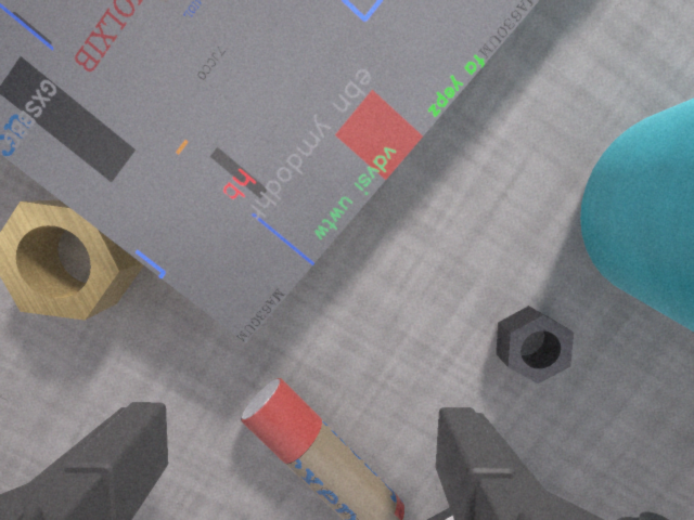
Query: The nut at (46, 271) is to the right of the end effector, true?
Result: no
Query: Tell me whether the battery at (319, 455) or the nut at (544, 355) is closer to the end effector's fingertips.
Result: the battery
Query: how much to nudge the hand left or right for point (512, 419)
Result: 57 mm right
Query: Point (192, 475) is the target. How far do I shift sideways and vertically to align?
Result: 35 mm left / 27 mm down
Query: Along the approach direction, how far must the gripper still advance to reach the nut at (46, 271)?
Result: roughly 15 mm
